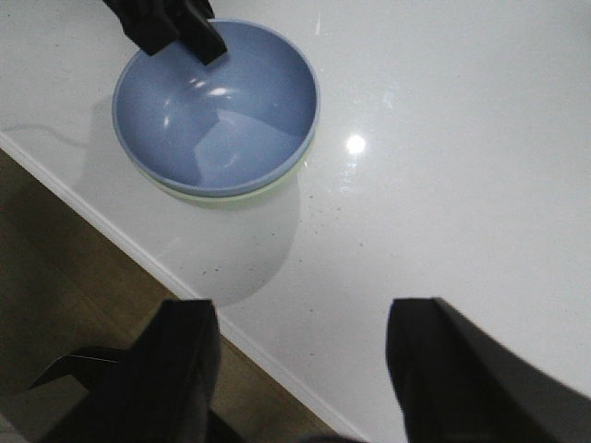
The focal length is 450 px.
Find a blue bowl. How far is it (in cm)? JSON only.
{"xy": [217, 102], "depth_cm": 35.9}
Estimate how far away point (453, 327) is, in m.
0.09
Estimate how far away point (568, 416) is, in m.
0.06
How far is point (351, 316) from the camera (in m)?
0.31
